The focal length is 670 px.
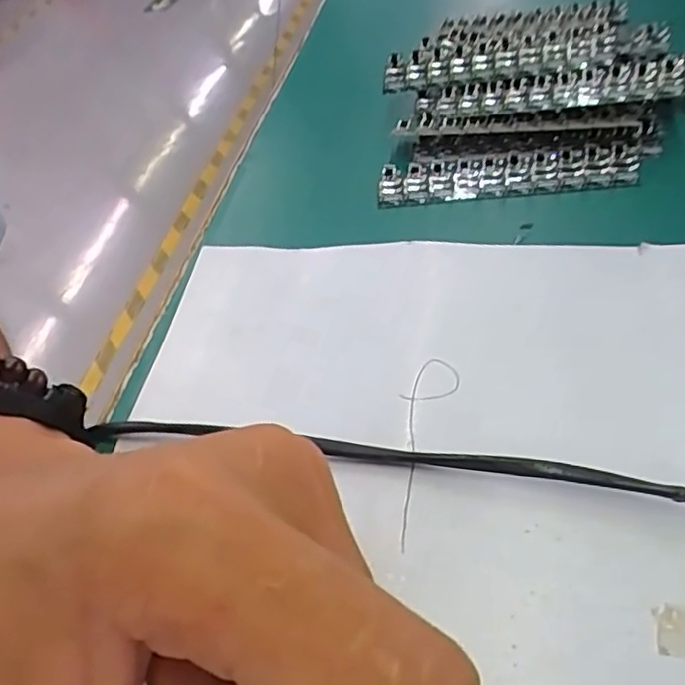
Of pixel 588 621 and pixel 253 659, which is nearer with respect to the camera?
pixel 253 659

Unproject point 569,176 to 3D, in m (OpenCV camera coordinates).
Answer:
(0.098, -0.072, 0.291)

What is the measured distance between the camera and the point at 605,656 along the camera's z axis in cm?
15.5

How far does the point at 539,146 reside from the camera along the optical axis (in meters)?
0.300

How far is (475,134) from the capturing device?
0.309 m

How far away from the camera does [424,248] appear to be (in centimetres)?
26.7

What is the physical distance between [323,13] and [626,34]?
49.5 centimetres

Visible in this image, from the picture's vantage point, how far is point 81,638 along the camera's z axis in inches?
3.92

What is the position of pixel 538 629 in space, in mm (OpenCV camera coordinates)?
(47, 69, 161)

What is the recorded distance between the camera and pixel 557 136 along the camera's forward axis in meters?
0.300

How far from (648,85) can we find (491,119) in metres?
0.068

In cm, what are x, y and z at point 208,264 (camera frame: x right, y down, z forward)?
(-5.9, -3.4, 29.6)

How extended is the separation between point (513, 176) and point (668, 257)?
0.075m

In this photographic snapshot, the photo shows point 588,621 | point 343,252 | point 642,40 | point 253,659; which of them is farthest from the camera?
point 642,40

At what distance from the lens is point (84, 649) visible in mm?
100

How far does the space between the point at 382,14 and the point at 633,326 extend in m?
0.574

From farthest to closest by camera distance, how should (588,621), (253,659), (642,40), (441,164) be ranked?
(642,40) > (441,164) > (588,621) > (253,659)

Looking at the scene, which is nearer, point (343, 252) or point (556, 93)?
point (343, 252)

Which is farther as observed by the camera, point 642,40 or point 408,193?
point 642,40

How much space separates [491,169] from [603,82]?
0.068m

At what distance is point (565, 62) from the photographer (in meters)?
0.320

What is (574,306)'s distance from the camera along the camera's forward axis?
276 mm

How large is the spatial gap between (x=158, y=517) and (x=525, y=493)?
0.121 meters
